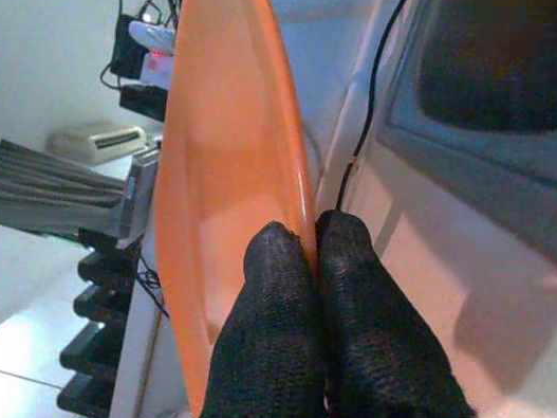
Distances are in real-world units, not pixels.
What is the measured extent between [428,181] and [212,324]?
6.14 inches

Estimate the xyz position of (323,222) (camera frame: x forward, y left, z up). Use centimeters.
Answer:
(9.1, -1.0, -0.3)

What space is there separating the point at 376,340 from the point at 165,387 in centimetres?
68.0

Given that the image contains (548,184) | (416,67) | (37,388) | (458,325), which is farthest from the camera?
(37,388)

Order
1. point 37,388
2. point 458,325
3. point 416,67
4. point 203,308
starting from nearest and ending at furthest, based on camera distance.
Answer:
point 458,325
point 203,308
point 416,67
point 37,388

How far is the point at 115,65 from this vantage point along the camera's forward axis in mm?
564

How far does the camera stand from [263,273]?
7.6 centimetres

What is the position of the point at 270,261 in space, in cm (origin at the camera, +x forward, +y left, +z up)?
(7.9, 0.1, -1.0)

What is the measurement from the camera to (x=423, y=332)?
0.211 feet

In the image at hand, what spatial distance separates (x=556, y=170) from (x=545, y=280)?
0.039 meters

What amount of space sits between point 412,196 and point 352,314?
0.239m

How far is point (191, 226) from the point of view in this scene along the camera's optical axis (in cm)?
23.1

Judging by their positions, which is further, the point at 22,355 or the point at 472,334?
the point at 22,355

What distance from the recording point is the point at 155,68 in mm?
560

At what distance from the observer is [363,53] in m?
0.489

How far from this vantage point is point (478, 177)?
19.7 centimetres

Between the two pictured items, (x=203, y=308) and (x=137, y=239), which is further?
(x=137, y=239)

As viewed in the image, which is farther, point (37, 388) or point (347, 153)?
point (37, 388)

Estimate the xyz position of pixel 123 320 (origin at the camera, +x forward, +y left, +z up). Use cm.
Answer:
(67.6, 24.7, -17.7)

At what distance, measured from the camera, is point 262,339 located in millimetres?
63

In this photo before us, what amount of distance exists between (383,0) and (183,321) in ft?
1.320

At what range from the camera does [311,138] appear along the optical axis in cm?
52.4
